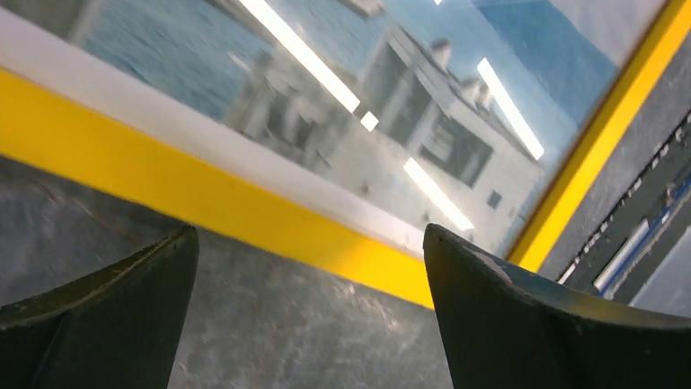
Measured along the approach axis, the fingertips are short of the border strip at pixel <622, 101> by 96 mm.
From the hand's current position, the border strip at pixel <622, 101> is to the right.
